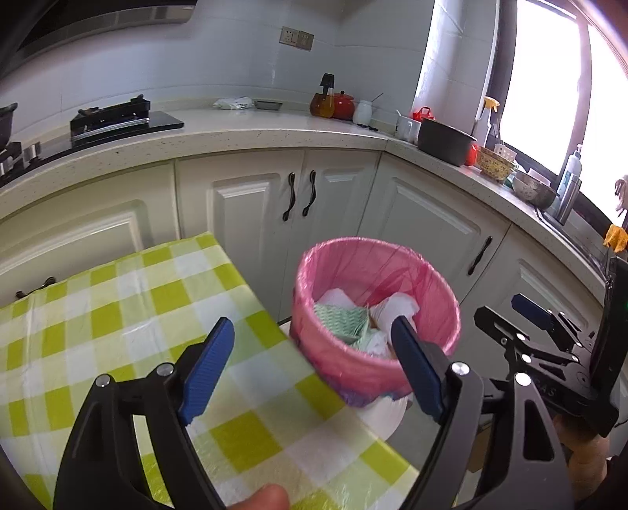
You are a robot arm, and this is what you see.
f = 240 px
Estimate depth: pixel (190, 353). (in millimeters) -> I'd estimate 86 mm.
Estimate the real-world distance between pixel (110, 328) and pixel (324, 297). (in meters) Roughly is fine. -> It's about 0.35 m.
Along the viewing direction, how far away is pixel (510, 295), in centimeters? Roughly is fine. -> About 49 cm.
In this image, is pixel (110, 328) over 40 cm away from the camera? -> no
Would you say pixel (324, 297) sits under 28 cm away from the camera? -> no
